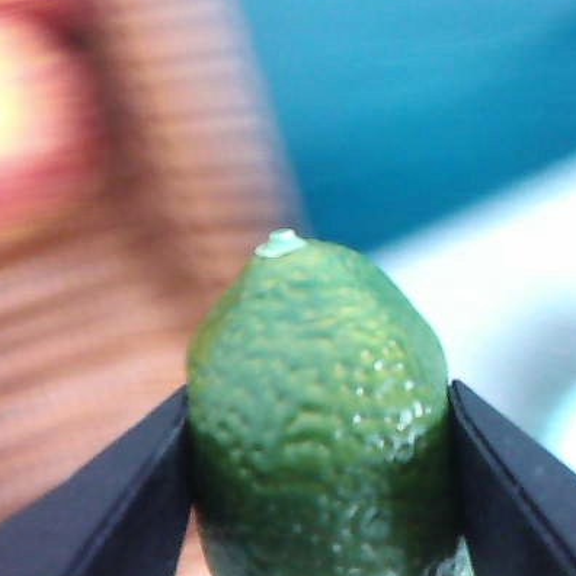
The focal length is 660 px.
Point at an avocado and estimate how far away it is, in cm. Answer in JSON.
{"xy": [317, 419], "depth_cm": 9.4}
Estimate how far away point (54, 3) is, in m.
0.222
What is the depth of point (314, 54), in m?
0.306
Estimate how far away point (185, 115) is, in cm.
23.1
